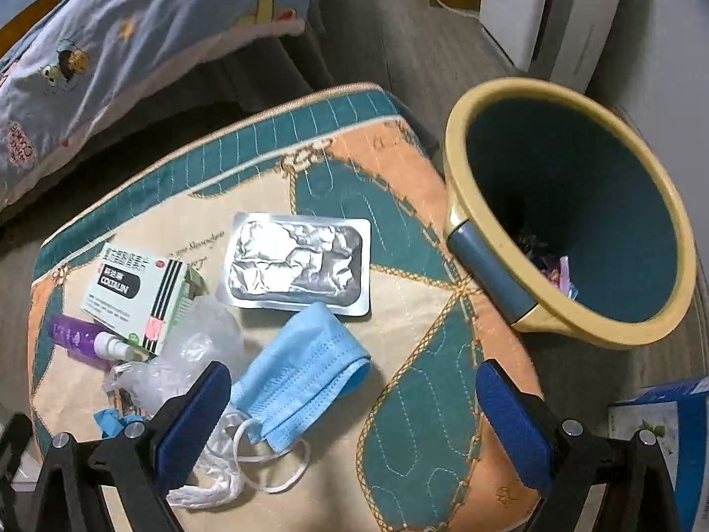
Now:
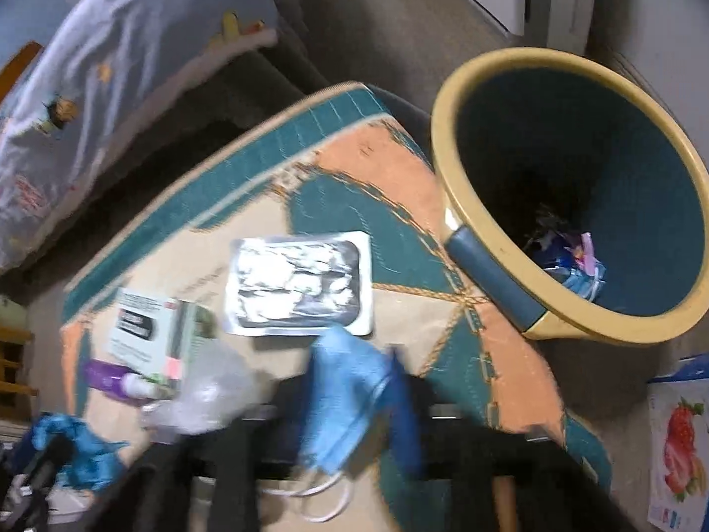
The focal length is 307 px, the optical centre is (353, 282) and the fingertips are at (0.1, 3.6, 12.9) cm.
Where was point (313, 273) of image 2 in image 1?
[315, 251]
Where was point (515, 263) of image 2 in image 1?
[512, 257]
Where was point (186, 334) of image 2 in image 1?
[173, 294]
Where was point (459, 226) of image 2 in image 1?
[463, 221]
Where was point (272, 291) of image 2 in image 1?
[271, 264]
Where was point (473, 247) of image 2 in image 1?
[473, 240]
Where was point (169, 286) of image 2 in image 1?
[159, 247]
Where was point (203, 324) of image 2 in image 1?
[193, 286]
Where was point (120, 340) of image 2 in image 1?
[97, 296]
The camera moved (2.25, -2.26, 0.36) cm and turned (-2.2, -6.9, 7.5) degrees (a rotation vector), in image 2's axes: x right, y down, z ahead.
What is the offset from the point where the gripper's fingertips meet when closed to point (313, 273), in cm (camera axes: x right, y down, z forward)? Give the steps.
Same point in image 1: (315, 251)
Lens distortion: small
Without the rotation = (315, 251) rotated by (2.2, 6.9, -7.5) degrees = (348, 242)
Disparity in x = 348 - 313 = 35 px
Pixels from centre = 348 - 353 = -5 px
Depth = (focal length · move right - pixels from centre · move ahead) / disparity = (307 · 2.25 - (-5) · 0.36) / 35 = (690.75 - (-1.8)) / 35 = 692.55 / 35 = 19.8 cm
Right of the camera = (x - centre x) · depth / focal length = (313 - 353) · 19.8 / 307 = -2.6 cm
Down from the camera = (y - centre y) · depth / focal length = (273 - 282) · 19.8 / 307 = -0.6 cm
From the fingertips = (right, down, depth) - fingertips = (-2.6, -0.6, 19.8) - (0.1, 3.6, 12.9) = (-2.7, -4.2, 6.9) cm
Would the fingertips close on that exact spot? no
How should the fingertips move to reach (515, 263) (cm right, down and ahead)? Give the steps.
Same point in image 1: (512, 257)
Lens distortion: too large to triangulate
Depth by eye ≈ 14.0 cm
Right of the camera ≈ 8.2 cm
Down from the camera ≈ -0.9 cm
From the fingertips = (right, down, depth) - fingertips = (8.2, -0.9, 14.0) - (0.1, 3.6, 12.9) = (8.1, -4.5, 1.1) cm
Would the fingertips close on that exact spot? no
